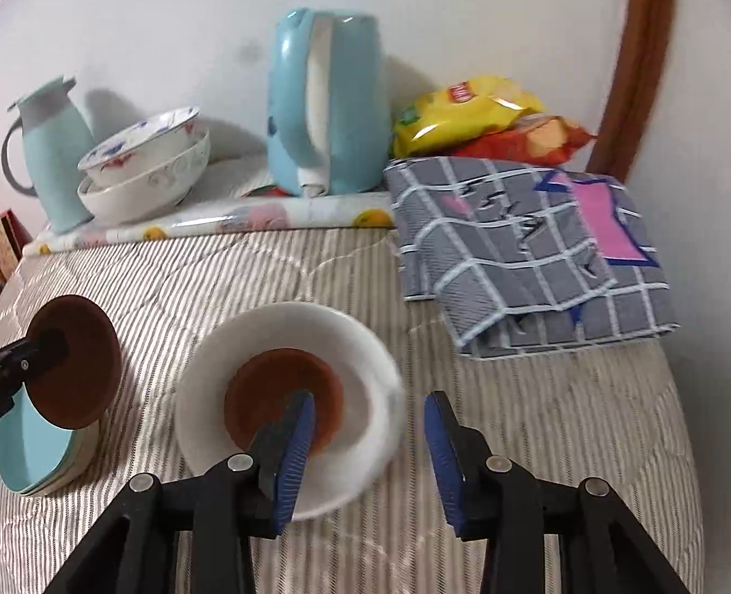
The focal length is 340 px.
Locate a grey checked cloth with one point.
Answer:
(528,242)

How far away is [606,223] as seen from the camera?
25.7 cm

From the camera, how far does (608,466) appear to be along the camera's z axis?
178mm

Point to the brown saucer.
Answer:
(280, 388)

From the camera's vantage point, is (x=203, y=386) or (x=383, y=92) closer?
(x=203, y=386)

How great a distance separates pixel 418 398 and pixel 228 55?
47.5 cm

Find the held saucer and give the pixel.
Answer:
(78, 361)

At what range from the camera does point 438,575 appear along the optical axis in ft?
0.476

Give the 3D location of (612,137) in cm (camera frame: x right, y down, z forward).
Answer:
(38.4, -25.7, 38.0)

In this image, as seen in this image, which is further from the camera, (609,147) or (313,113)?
(609,147)

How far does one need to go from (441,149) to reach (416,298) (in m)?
0.198

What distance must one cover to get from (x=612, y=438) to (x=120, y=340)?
0.429 meters

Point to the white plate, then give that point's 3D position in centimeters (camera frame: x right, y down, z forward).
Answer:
(363, 347), at (-0.1, 2.8, 18.5)

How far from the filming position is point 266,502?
2.49 inches

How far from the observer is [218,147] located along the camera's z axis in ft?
1.476

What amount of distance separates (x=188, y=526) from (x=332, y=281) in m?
0.242

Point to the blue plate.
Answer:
(34, 449)

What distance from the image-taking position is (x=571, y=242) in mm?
259

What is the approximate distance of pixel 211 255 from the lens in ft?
1.040

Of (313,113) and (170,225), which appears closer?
(313,113)

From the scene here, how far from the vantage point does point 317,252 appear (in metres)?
0.314

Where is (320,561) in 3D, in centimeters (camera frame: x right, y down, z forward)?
(-2.7, 15.5, 15.2)
